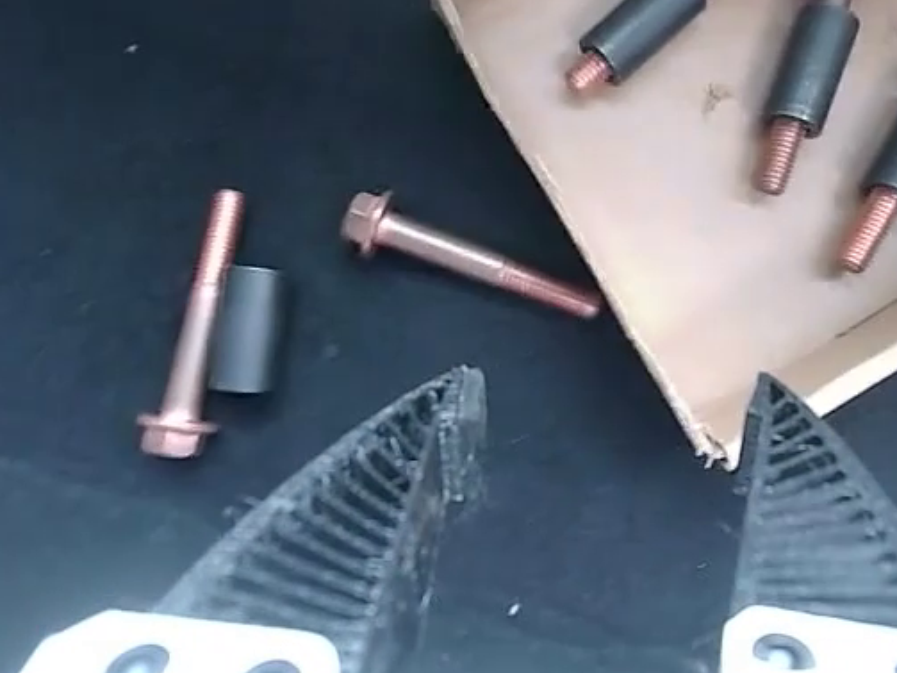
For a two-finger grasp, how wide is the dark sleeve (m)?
0.016 m
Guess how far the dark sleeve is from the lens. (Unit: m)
0.217 m
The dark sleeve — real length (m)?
0.035 m
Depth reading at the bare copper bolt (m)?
0.227 m
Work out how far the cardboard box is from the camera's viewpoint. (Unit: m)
0.230 m
